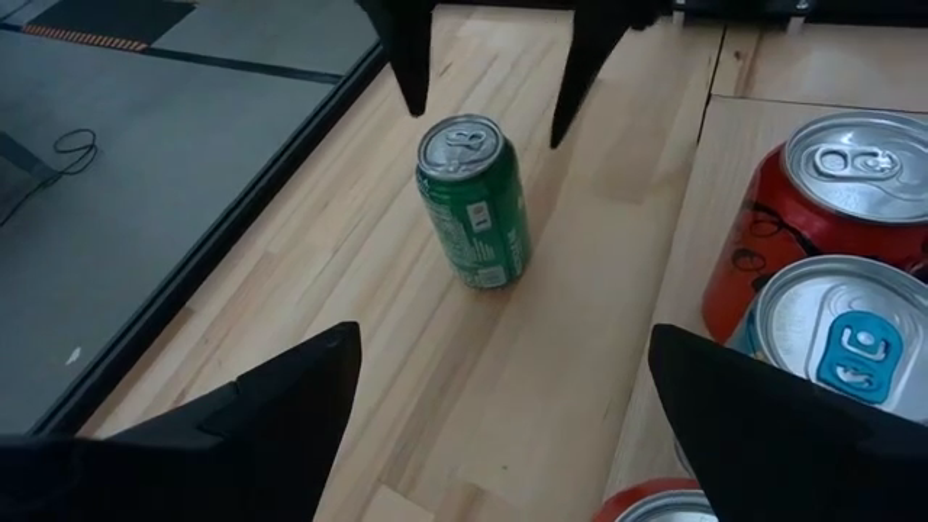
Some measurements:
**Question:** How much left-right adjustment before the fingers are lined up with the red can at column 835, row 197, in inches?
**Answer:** right: 4.6 inches

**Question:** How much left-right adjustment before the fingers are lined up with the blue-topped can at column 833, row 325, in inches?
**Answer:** right: 3.5 inches

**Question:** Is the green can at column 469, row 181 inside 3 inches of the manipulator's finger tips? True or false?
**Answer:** false

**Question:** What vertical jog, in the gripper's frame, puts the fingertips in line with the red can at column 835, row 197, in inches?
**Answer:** up: 0.9 inches

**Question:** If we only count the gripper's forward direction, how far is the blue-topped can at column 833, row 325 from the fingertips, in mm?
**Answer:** roughly 17 millimeters

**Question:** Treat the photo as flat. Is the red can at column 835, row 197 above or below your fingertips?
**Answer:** above

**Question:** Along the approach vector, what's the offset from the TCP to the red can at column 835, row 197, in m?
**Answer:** roughly 0.062 meters

